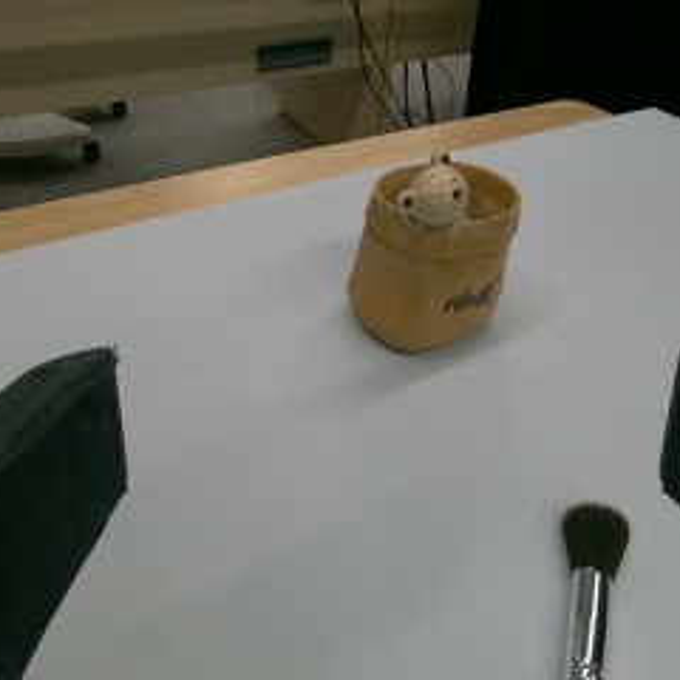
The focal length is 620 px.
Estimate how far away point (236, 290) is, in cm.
36.8
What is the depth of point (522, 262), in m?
0.410
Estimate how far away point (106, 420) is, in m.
0.087
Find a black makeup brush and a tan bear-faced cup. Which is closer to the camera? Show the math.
Black makeup brush: at (593, 522), depth ≈ 24.0 cm
Tan bear-faced cup: at (426, 276), depth ≈ 30.0 cm
Comparison: 24.0 < 30.0
Answer: black makeup brush
